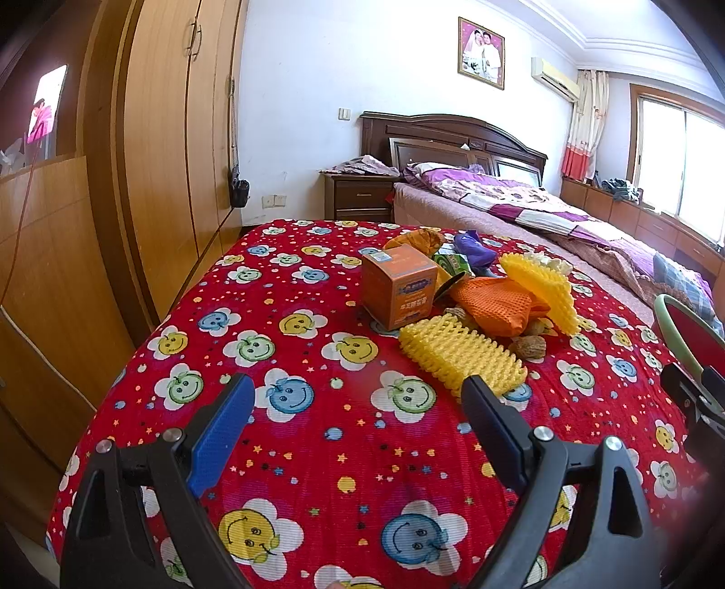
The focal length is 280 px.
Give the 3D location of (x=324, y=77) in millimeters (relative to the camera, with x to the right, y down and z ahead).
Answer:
(-250, -1598, 1522)

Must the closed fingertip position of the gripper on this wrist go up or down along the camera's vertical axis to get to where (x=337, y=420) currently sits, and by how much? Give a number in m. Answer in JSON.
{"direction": "down", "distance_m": 0.032}

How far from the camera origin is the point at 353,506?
101mm

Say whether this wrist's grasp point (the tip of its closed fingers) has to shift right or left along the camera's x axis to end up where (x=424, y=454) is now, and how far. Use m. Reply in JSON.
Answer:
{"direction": "right", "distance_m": 0.034}

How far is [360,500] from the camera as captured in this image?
0.104 metres

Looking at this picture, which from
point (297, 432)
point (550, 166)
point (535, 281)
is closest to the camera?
point (297, 432)

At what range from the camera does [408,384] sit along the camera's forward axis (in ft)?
0.548

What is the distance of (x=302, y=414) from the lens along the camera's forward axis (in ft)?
0.478

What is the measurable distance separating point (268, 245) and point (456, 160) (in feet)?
7.025

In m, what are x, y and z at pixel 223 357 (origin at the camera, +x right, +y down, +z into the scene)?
(-0.097, 0.041, 0.178)

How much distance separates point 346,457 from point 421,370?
79mm

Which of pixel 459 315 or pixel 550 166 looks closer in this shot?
pixel 459 315

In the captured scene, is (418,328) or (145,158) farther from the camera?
(145,158)

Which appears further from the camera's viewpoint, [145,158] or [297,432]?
[145,158]

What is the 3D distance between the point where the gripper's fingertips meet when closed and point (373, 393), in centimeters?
3.9

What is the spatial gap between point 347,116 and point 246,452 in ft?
7.042

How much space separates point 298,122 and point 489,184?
56.57 inches

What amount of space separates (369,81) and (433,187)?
1.018 m

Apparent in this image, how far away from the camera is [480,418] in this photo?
0.086 m

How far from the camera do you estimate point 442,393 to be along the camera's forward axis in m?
0.159

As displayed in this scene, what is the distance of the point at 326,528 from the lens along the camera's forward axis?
0.297ft

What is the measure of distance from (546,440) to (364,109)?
221.7 cm

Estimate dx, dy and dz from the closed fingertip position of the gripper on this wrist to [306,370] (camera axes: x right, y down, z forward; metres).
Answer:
(-0.034, 0.011, 0.045)

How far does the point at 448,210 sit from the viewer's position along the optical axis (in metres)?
1.272

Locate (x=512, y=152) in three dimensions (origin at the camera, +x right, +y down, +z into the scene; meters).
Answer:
(1.513, -1.462, 2.175)

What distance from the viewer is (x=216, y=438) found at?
72 millimetres

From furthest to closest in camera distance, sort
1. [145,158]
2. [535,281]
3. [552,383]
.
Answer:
1. [145,158]
2. [535,281]
3. [552,383]
